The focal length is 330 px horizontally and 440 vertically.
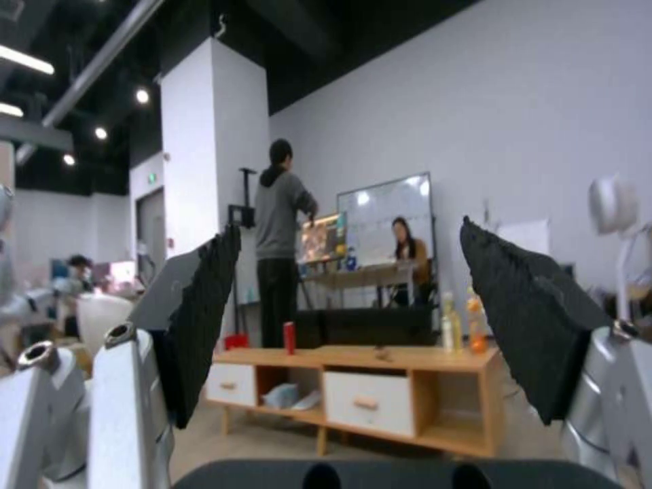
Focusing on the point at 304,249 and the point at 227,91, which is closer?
the point at 304,249

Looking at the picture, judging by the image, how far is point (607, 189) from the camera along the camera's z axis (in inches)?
78.89

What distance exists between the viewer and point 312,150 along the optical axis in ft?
17.895

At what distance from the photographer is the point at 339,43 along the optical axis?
5.044 m

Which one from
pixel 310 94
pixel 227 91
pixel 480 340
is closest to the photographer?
pixel 480 340

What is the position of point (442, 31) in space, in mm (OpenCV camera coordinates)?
(1476, -2057, 4288)

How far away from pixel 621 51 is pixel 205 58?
14.852 ft

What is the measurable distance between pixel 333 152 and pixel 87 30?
383.4cm

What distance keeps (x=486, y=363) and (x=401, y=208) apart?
3295 mm

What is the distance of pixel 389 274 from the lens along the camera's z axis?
2.873 meters

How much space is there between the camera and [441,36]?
14.051 ft

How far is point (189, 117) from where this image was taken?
4.356 meters

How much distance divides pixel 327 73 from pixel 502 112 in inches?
106.61

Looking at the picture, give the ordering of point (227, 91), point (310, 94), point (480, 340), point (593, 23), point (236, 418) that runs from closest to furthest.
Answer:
1. point (480, 340)
2. point (236, 418)
3. point (593, 23)
4. point (227, 91)
5. point (310, 94)

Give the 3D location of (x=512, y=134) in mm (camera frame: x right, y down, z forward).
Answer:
(2090, -922, 3752)

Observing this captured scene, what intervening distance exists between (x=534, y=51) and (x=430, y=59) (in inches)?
47.18

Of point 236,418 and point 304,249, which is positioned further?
point 304,249

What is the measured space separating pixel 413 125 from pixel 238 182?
7.928 feet

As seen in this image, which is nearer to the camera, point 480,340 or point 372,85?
point 480,340

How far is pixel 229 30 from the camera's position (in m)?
4.433

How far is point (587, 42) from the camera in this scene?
3.371 metres

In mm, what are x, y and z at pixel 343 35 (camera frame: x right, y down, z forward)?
(234, -2434, 5176)

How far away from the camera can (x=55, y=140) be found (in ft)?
20.420
